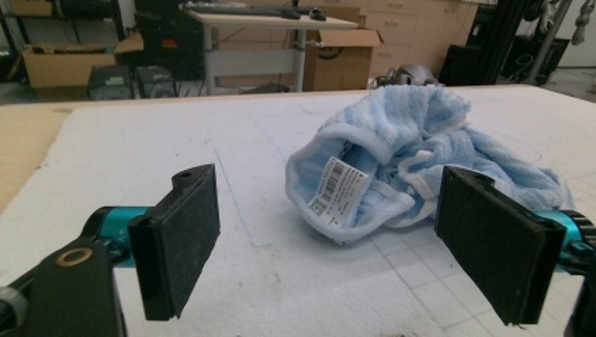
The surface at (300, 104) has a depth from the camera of 39.9 cm.
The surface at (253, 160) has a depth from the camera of 26.4 cm.
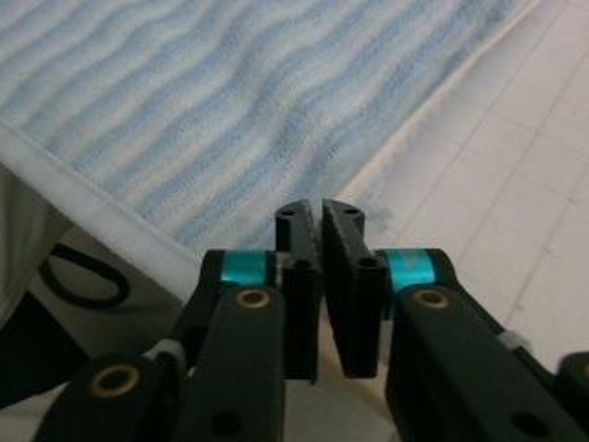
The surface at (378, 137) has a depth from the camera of 15.3 cm.
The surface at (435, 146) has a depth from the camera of 15.2 cm.
